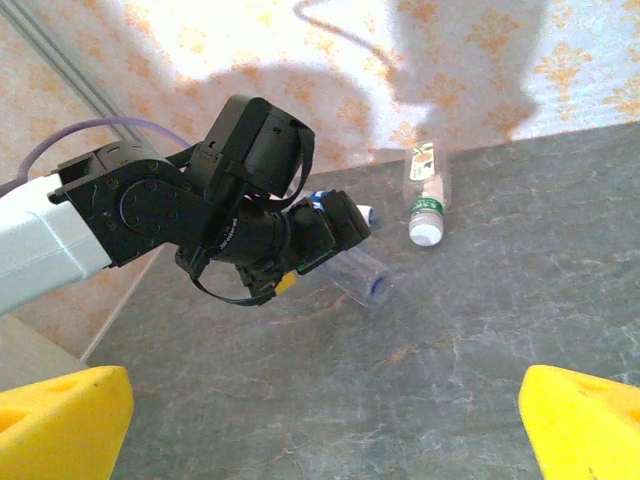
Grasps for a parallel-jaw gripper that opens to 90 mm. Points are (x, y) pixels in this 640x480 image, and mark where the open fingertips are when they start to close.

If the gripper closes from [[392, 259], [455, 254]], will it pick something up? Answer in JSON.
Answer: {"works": false, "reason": "misses"}

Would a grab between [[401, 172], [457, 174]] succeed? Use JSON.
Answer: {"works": true}

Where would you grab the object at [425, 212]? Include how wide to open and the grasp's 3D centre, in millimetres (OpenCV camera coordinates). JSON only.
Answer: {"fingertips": [[398, 198], [454, 189]], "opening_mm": 76, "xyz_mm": [136, -57, 523]}

